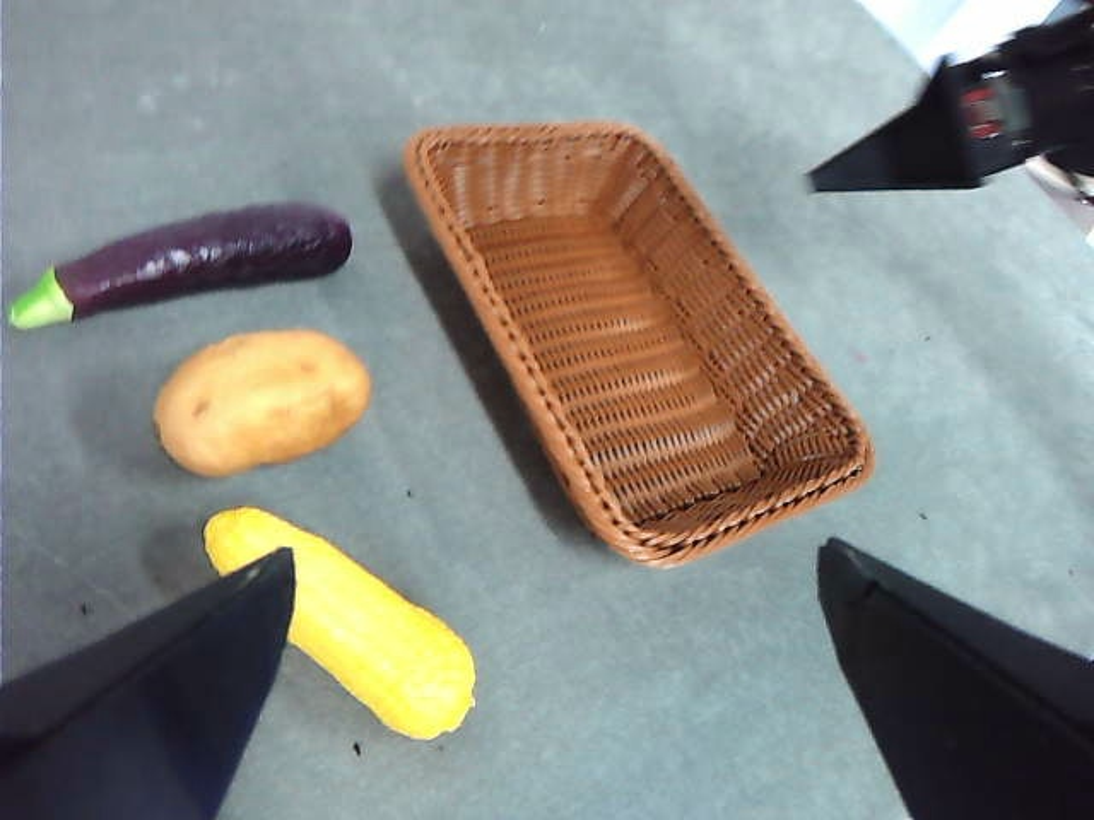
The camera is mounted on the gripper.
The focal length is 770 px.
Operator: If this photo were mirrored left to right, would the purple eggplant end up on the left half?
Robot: No
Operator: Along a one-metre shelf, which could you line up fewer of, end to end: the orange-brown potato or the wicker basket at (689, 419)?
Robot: The wicker basket
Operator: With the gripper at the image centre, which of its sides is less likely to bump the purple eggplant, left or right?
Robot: Right
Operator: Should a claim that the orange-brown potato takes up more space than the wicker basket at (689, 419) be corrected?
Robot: Yes
